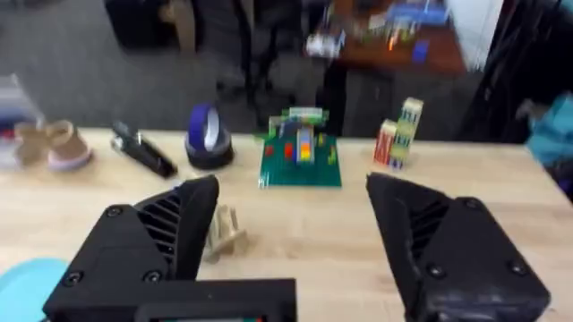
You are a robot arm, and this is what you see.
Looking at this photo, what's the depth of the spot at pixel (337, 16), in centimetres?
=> 143.1 cm
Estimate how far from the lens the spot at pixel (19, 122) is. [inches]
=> 28.0 in
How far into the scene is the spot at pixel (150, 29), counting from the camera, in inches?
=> 119.4 in
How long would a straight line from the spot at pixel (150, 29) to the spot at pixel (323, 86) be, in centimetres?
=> 222.6 cm
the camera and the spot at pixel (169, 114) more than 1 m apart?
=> Yes
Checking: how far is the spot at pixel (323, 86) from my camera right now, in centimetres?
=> 156.8 cm
